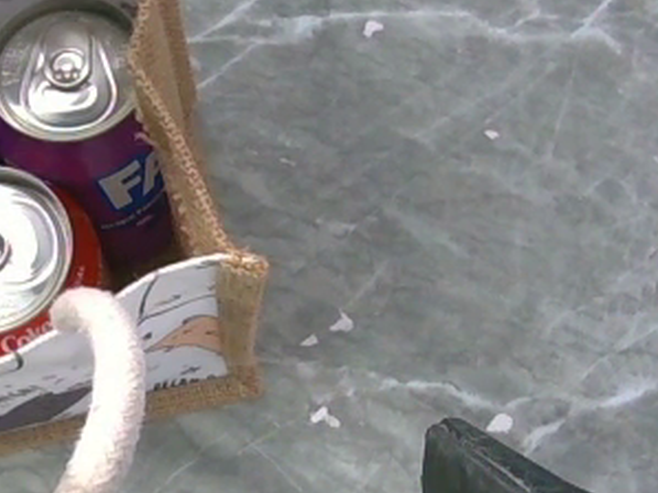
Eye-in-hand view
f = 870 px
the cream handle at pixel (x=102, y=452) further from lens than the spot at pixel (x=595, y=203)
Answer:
No
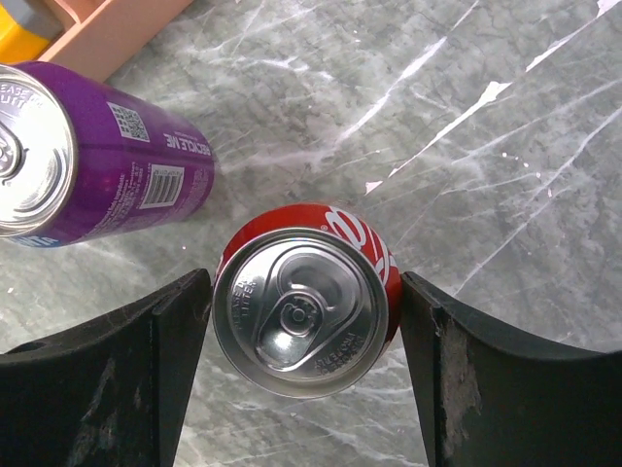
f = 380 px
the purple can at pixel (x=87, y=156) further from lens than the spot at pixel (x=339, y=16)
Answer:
No
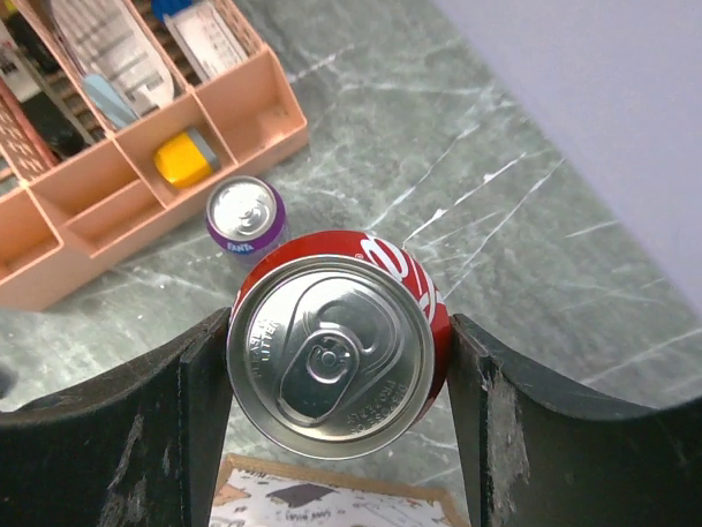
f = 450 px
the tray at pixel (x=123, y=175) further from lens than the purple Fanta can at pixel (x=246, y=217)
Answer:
Yes
